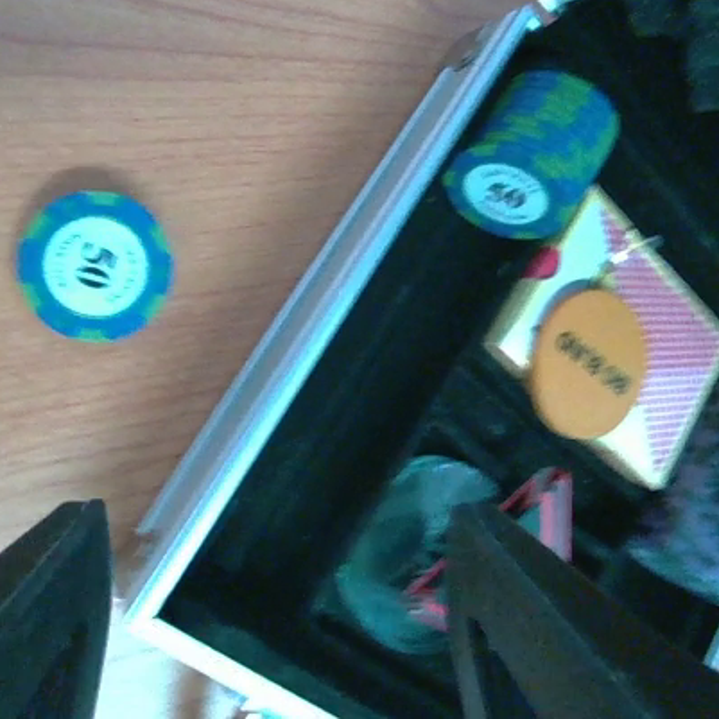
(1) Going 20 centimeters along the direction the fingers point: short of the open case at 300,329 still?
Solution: No.
